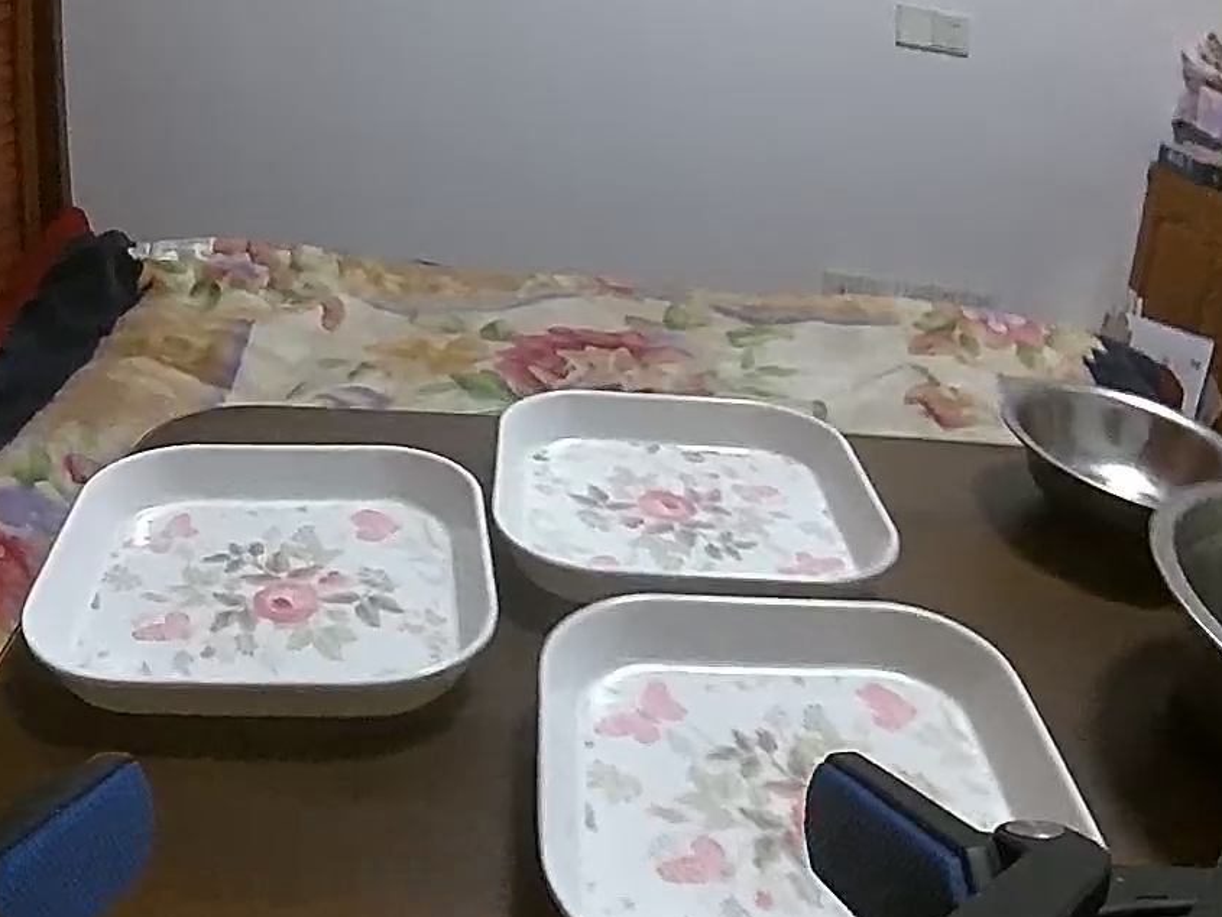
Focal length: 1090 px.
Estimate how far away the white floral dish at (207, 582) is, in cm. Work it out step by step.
True size ≈ 14.5 cm
Edge pixels: (38, 578), (494, 582)
Apparent size = √((494 − 38)² + (582 − 578)²) = 456 px
Depth = focal length × true size / apparent size = 1090 × 14.5 / 456 = 34.7 cm
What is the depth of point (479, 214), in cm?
209.8
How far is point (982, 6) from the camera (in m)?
1.815
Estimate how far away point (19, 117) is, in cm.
112.4
